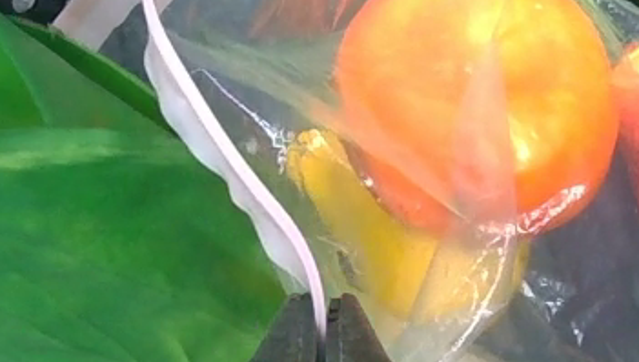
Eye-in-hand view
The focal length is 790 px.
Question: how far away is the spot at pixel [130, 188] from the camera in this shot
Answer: about 151 mm

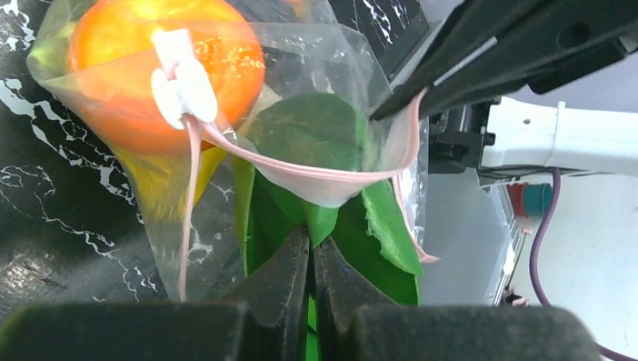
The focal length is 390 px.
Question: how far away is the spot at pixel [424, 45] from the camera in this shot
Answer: about 635 mm

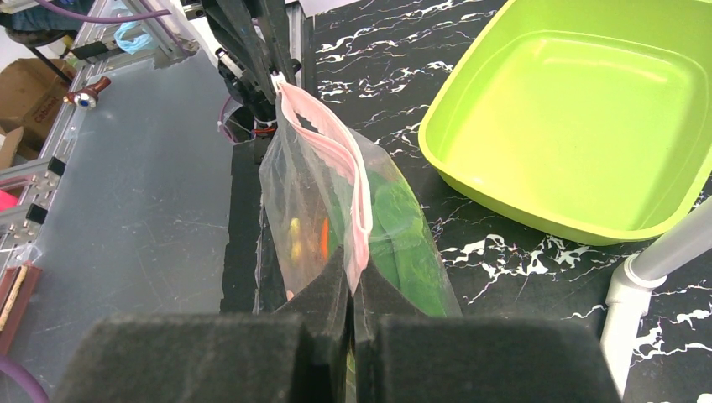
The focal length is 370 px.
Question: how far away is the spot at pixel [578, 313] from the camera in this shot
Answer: about 376 mm

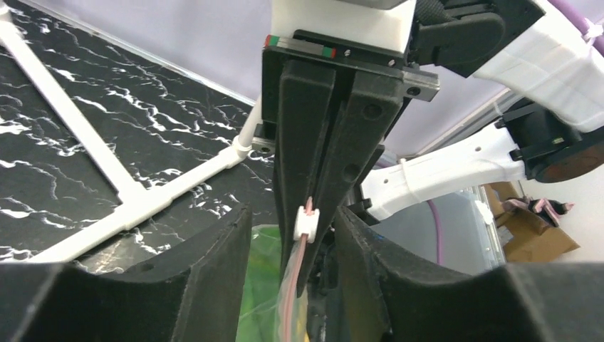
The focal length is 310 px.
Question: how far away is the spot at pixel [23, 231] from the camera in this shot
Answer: about 366 mm

